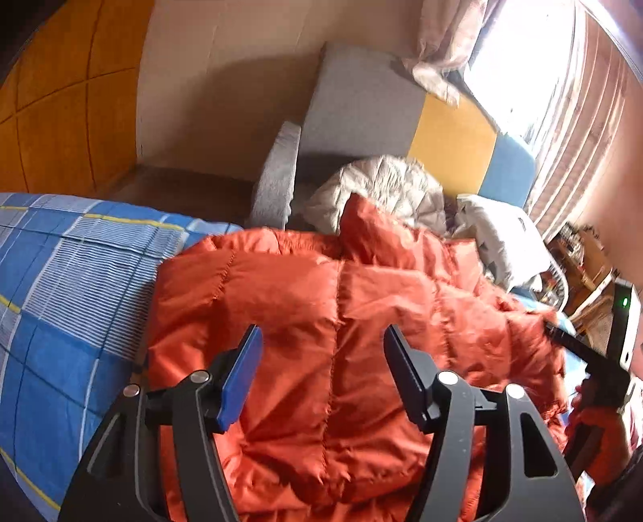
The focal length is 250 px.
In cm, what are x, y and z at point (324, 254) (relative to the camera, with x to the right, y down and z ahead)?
(0.3, -1.4, 23.0)

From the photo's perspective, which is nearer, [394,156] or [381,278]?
[381,278]

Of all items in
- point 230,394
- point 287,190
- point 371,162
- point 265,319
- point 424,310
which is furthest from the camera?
point 371,162

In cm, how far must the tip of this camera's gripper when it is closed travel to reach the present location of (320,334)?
1.5

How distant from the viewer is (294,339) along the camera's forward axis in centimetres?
14.2

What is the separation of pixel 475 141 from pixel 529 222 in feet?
1.272

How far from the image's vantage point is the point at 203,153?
101.0 centimetres

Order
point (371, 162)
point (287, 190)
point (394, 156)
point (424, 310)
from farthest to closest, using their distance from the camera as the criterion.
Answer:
point (394, 156) > point (371, 162) > point (287, 190) > point (424, 310)

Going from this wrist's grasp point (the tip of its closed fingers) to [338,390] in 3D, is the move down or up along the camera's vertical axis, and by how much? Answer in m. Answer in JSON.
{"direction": "down", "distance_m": 0.034}

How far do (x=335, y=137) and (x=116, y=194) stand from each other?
1016mm

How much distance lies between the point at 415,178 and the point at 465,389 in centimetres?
71.5

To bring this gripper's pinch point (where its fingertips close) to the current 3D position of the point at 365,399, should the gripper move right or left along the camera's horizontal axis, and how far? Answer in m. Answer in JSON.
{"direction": "right", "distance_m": 0.026}

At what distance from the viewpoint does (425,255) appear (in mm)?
243

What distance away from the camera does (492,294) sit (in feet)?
0.890

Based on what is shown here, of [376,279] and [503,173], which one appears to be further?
[503,173]

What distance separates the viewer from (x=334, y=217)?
0.513 m

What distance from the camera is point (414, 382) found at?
0.074m

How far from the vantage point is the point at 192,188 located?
100.2 cm

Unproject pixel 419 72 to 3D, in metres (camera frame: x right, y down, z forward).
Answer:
(0.337, -0.677, 0.597)

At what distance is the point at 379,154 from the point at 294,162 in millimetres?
405

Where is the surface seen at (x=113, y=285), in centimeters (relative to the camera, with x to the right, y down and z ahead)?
(-18.8, 1.4, 16.7)

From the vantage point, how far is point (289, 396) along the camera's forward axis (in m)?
0.126

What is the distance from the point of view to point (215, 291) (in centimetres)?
15.4

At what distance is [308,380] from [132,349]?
0.452 feet

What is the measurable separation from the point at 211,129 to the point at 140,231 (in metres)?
0.998

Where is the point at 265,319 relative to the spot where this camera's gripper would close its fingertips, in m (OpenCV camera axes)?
(-0.033, -0.005, 0.015)

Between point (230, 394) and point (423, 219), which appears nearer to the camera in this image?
point (230, 394)
